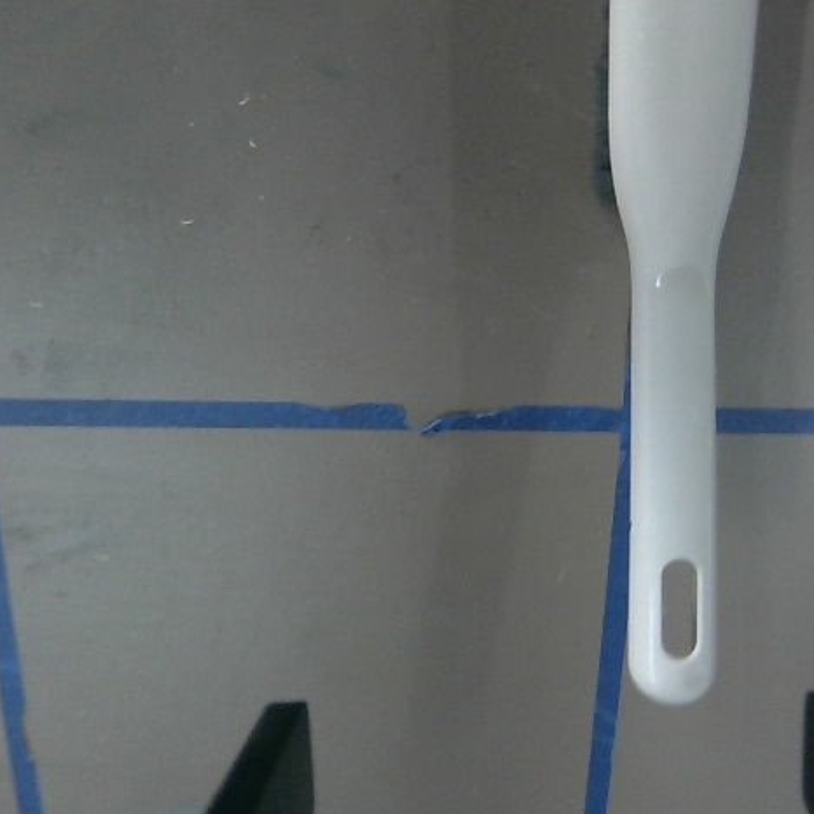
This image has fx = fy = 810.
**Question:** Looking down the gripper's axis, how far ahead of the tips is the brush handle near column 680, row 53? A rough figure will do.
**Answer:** 0.07 meters

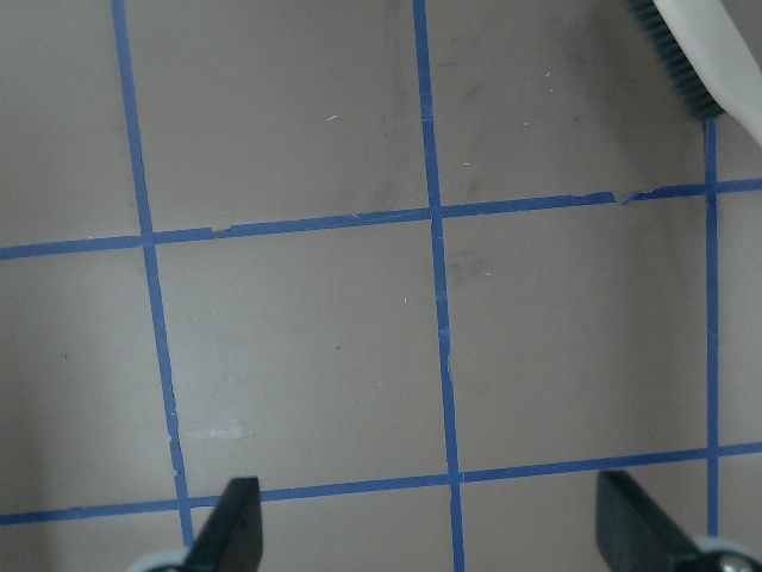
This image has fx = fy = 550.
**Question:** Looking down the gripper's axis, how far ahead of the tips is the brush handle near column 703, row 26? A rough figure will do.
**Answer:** 0.27 meters

